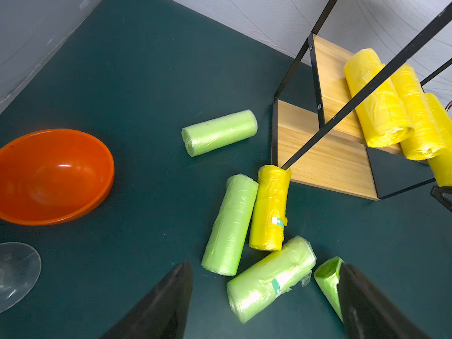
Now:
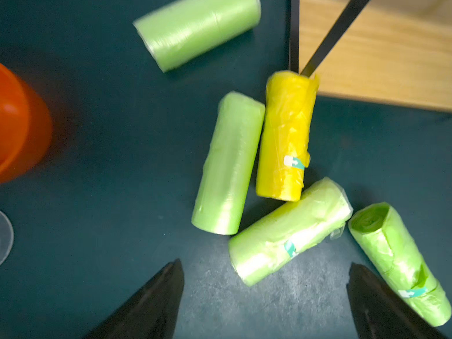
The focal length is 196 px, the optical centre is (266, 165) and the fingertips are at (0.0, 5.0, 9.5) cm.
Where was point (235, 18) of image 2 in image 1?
[243, 132]
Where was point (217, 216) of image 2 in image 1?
[224, 258]
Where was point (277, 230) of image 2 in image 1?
[266, 271]
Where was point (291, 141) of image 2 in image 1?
[276, 207]
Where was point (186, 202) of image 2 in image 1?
[193, 252]
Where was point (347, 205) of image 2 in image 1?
[312, 254]
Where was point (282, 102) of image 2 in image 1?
[270, 183]
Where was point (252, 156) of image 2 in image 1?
[249, 217]
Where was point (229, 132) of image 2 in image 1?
[236, 198]
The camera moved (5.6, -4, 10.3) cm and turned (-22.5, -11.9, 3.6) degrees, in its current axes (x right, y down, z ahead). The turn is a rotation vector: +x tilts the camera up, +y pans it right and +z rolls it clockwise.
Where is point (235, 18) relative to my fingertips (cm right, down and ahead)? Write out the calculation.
In image 1: (243, 132)
Lens distortion: small
Corrected for the turn = (243, 132) rotated by (22.5, 11.9, -3.6) degrees = (279, 43)
Parallax in x = 279 - 235 = 44 px
Pixels from centre = 279 - 266 = 13 px
Depth = (focal length · move right - pixels from centre · move ahead) / parallax = (196 · 5.6 - 13 · 10.3) / 44 = (1097.6 - 133.9) / 44 = 963.7 / 44 = 21.9 cm
Right of the camera ≈ -3.5 cm
Down from the camera ≈ -15.4 cm
From the fingertips = (right, down, depth) - fingertips = (-3.5, -15.4, 21.9) - (0.0, 5.0, 9.5) = (-3.5, -20.4, 12.4) cm
Between the fingers? no
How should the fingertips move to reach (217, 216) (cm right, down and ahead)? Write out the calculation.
In image 1: (224, 258)
Lens distortion: small
Corrected for the turn = (224, 258) rotated by (22.5, 11.9, -3.6) degrees = (271, 175)
Parallax in x = 271 - 217 = 54 px
Pixels from centre = 271 - 266 = 5 px
Depth = (focal length · move right - pixels from centre · move ahead) / parallax = (196 · 5.6 - 5 · 10.3) / 54 = (1097.6 - 51.5) / 54 = 1046.1 / 54 = 19.4 cm
Right of the camera ≈ -4.9 cm
Down from the camera ≈ 4.8 cm
From the fingertips = (right, down, depth) - fingertips = (-4.9, 4.8, 19.4) - (0.0, 5.0, 9.5) = (-4.9, -0.2, 9.9) cm
Between the fingers? no
